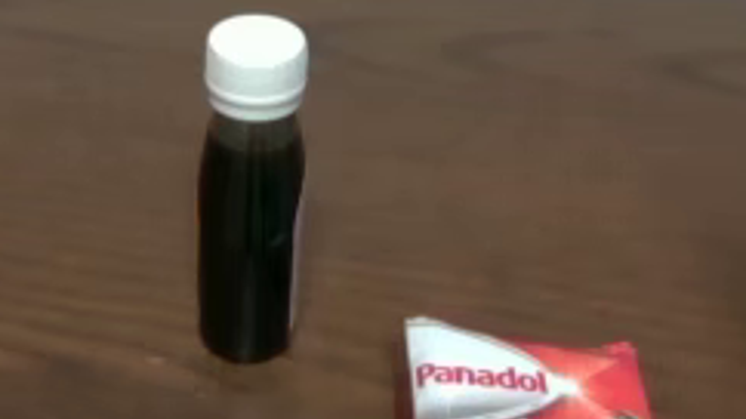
<question>If the left and right halves of the photo were swapped, would the white cap @ (254, 66) end up in the right half?
Options: no | yes</question>
<answer>yes</answer>
<question>Measuring x from the photo's centre, increasing to the right, is the white cap @ (254, 66)'s horizontal error positive or negative?
Options: positive | negative</question>
<answer>negative</answer>
